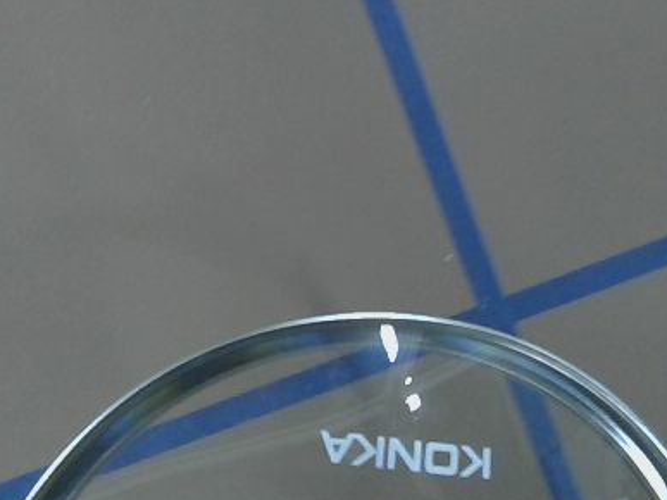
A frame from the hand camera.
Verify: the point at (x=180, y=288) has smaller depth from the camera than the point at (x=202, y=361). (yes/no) No.
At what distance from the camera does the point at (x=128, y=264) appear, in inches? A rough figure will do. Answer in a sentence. The camera is 11 inches from the point at (x=128, y=264).
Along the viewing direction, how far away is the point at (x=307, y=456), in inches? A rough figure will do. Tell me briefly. Depth: 10 inches.
